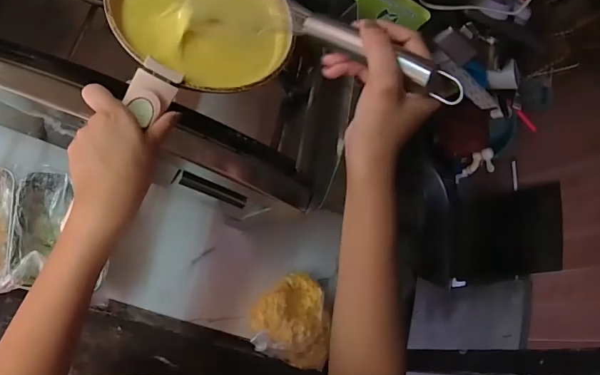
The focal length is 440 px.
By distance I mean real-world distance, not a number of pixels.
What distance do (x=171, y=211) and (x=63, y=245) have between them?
251mm

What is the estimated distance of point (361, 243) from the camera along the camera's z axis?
34.6 cm

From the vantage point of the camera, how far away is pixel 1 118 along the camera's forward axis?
461mm

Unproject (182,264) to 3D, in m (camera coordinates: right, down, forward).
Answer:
(-0.147, 0.097, 0.533)

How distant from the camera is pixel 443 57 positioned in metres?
0.84

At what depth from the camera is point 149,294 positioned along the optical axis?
0.50 metres

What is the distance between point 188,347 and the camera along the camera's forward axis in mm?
513

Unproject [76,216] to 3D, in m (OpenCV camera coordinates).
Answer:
(-0.168, 0.020, 0.301)

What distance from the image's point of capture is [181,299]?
52.2 centimetres

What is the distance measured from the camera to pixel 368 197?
1.086 ft

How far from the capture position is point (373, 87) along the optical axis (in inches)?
11.57

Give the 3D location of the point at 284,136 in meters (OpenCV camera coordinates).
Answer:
(-0.019, -0.069, 0.604)

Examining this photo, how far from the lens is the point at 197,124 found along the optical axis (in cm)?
45.1
